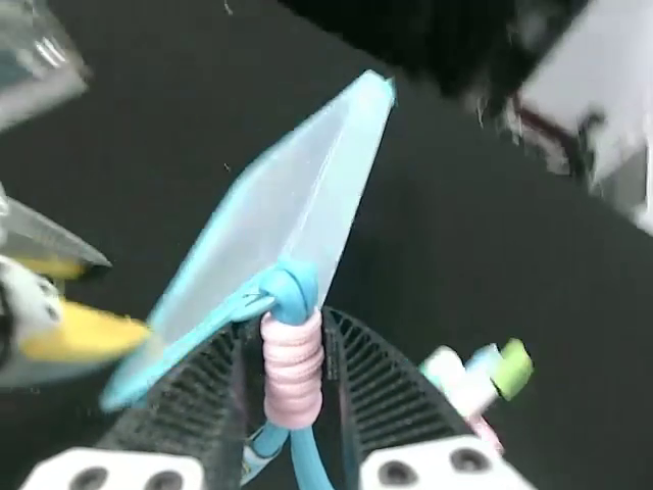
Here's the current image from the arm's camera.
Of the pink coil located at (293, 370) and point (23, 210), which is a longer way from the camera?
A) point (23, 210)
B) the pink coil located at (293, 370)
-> A)
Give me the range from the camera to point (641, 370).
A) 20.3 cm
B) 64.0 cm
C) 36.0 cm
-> C)
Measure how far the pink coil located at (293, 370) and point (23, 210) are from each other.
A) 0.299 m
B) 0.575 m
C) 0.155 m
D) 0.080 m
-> C)
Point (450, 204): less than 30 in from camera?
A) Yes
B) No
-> A)
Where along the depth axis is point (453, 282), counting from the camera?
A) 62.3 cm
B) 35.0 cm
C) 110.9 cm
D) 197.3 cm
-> B)
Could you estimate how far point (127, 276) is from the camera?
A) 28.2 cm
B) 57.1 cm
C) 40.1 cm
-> A)
